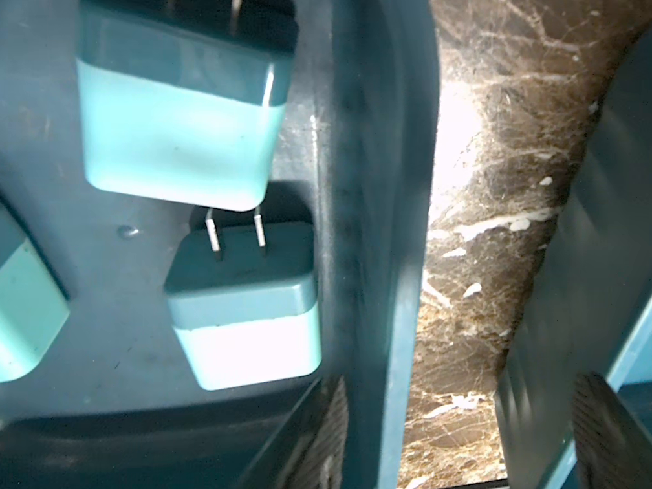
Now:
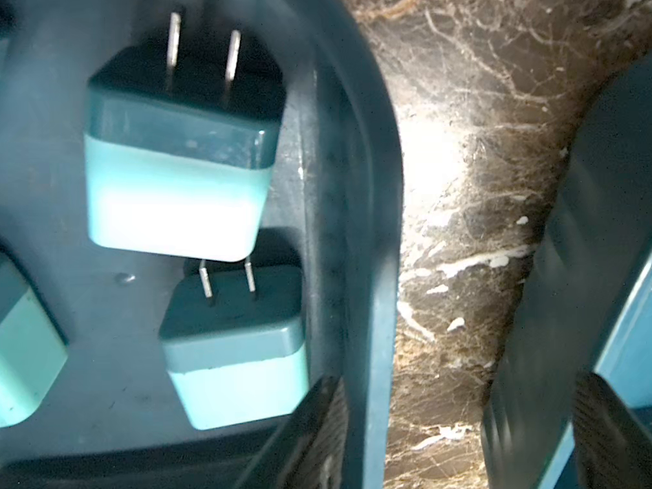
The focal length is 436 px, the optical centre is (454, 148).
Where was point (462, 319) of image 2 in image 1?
[479, 285]
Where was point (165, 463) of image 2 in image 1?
[172, 425]
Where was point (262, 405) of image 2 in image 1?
[273, 367]
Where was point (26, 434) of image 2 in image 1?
[30, 392]
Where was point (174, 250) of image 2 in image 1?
[178, 195]
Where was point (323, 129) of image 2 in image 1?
[337, 71]
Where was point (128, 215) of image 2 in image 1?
[127, 152]
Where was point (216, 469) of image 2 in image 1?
[224, 433]
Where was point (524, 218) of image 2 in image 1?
[548, 179]
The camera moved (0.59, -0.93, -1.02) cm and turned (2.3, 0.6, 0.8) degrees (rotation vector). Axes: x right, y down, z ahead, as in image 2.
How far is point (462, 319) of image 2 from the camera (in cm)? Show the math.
In image 1: (479, 285)
Lens distortion: small, but non-square pixels can throw off triangulation
Depth ≈ 19.2 cm
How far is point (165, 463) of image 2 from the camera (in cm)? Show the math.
In image 1: (172, 425)
Lens distortion: small, but non-square pixels can throw off triangulation
Depth ≈ 18.8 cm
